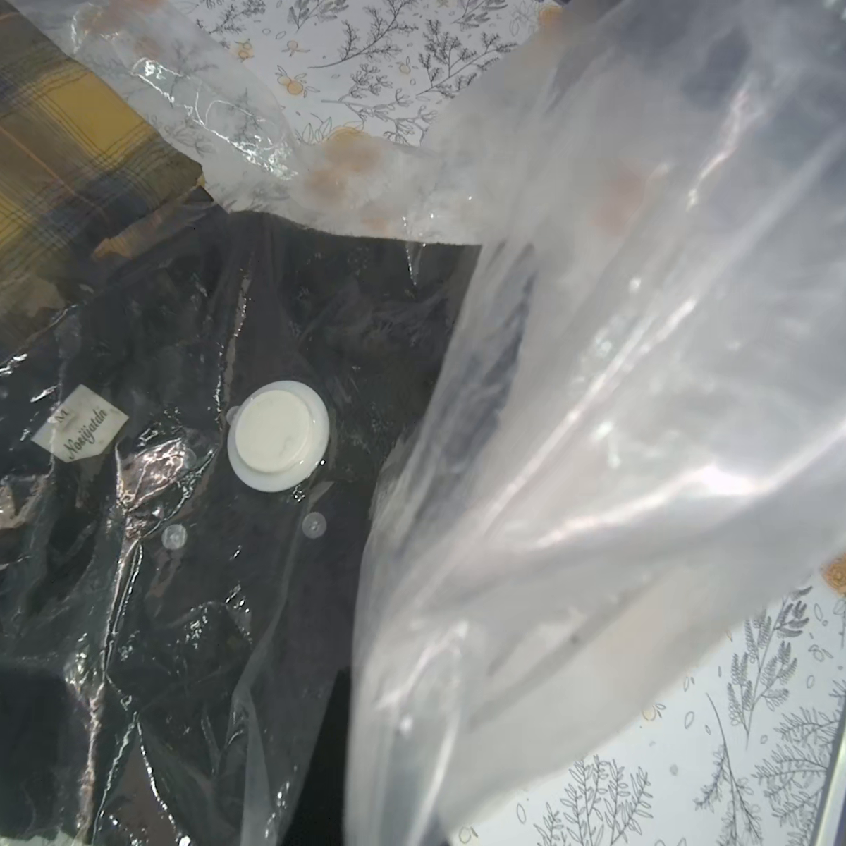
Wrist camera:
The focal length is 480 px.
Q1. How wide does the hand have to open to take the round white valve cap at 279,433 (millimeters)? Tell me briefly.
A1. The round white valve cap at 279,433 is approximately 45 mm in width.

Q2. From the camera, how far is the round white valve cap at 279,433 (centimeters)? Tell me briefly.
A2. The distance from the camera to the round white valve cap at 279,433 is 21.9 cm.

